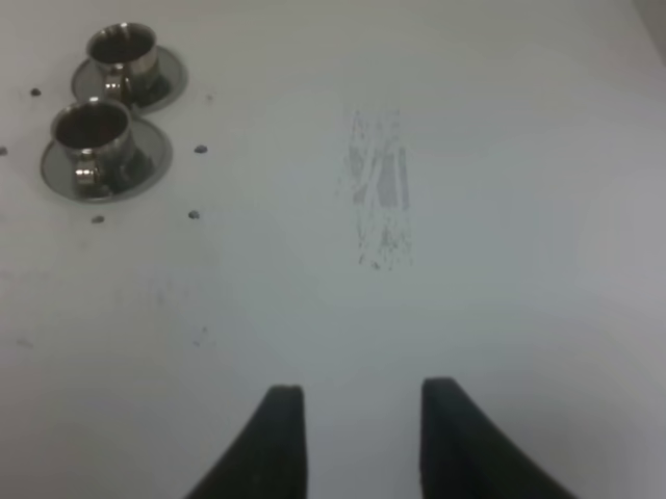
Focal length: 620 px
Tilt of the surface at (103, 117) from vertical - 60 deg
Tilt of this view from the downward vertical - 37 deg
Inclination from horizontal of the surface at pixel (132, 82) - 71 deg
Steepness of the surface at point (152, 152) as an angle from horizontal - 22 deg
